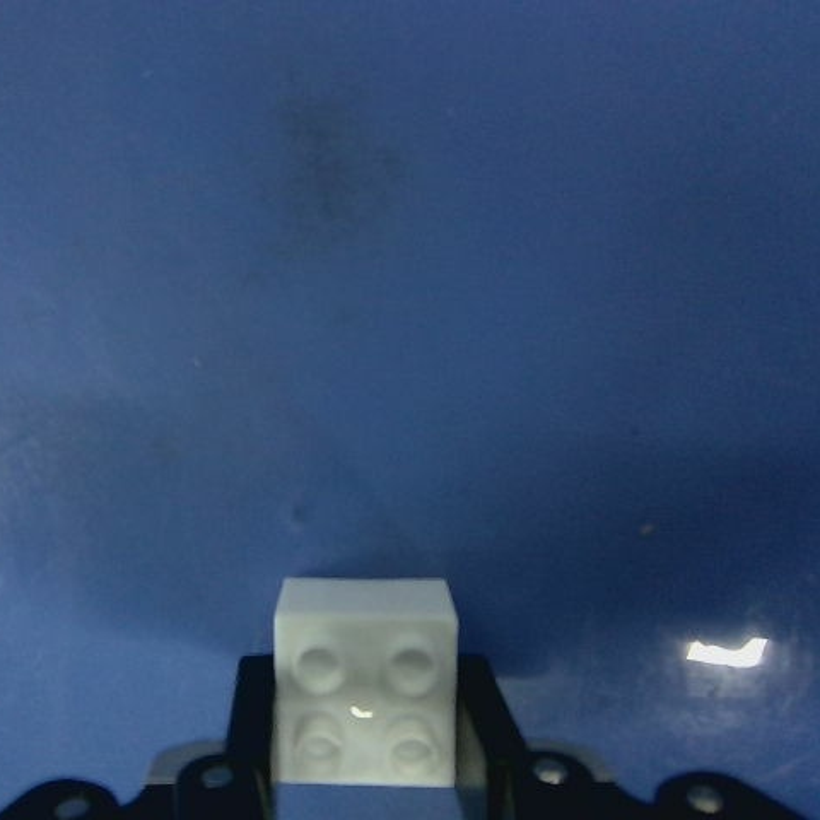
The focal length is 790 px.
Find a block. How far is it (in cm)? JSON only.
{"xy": [363, 648], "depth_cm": 13.8}
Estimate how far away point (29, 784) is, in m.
0.176
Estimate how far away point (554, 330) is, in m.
0.150
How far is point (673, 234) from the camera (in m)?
0.146
